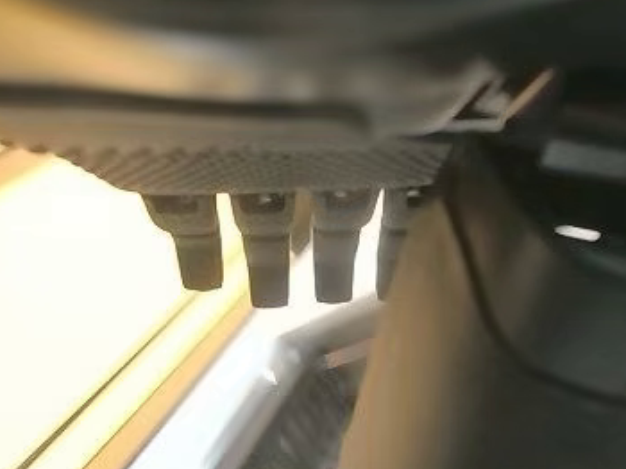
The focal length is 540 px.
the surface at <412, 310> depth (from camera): 65 mm.
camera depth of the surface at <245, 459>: 420 mm.
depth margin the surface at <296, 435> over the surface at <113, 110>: 398 mm.
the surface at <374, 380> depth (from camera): 72 mm.
